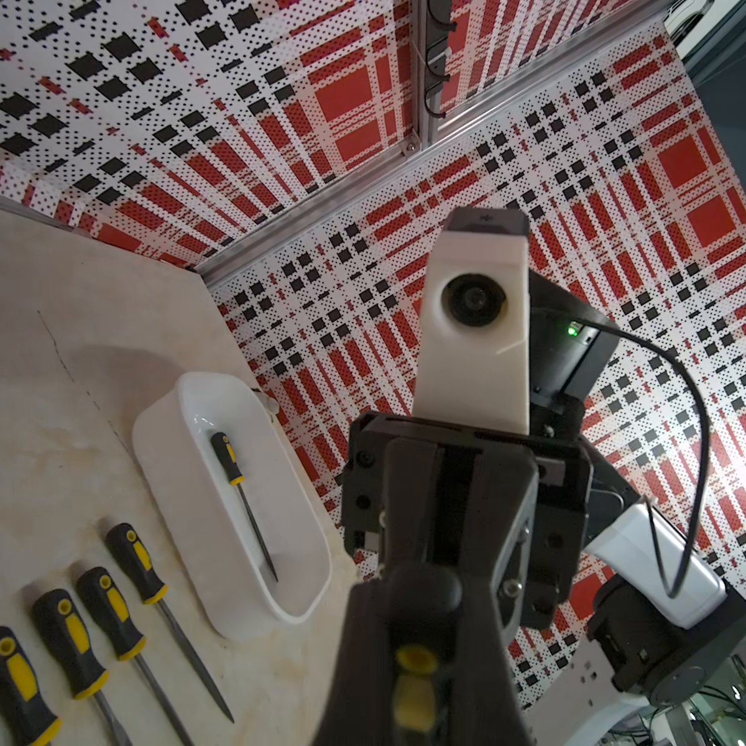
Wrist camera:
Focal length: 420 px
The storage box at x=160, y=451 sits 37.3 cm from the camera.
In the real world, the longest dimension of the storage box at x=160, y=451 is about 22.6 cm.
